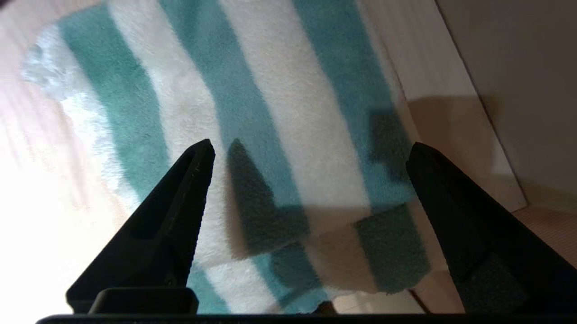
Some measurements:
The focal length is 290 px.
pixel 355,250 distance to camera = 169 mm.
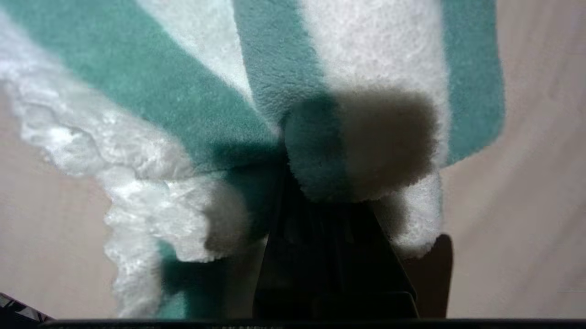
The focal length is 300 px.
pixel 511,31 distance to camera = 133 mm.
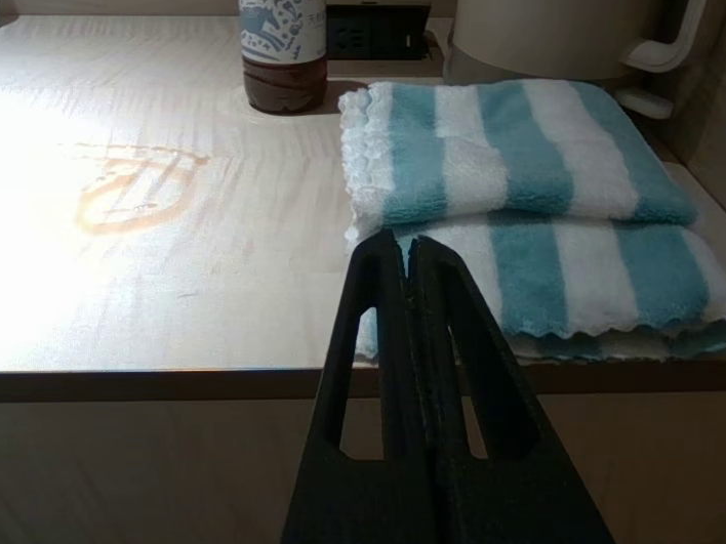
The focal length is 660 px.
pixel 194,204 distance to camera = 403 mm.
